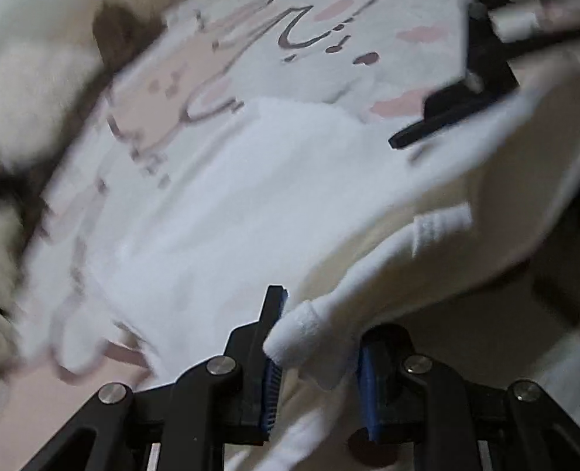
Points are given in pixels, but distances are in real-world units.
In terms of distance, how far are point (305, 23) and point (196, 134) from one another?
182 mm

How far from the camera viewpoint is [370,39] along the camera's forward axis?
0.271 meters

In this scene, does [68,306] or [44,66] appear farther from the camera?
[44,66]

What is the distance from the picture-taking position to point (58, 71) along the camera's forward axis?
0.690 m

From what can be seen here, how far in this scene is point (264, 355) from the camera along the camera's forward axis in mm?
89

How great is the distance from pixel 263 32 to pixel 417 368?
445mm

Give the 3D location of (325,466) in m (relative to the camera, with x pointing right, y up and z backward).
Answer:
(0.012, -0.089, -0.117)

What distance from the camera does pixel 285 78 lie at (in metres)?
0.298

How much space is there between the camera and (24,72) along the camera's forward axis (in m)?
0.654

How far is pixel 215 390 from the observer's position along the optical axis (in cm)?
7.4

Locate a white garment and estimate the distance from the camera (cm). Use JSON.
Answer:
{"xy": [261, 209], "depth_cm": 20.7}

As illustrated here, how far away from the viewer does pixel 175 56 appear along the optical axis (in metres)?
0.536

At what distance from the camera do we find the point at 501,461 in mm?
56

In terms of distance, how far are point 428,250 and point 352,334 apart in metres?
0.030

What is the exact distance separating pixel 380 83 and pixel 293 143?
2.97 inches

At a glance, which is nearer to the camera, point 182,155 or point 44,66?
point 182,155

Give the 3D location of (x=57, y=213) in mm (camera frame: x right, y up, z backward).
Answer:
(-329, 24, -431)

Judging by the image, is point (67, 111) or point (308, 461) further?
point (67, 111)
